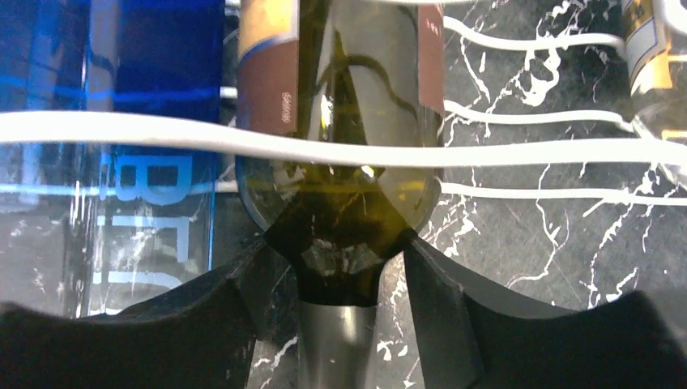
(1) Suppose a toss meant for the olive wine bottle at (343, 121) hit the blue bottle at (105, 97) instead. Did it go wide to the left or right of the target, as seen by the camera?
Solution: left
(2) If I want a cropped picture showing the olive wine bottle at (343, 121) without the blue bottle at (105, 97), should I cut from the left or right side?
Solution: left
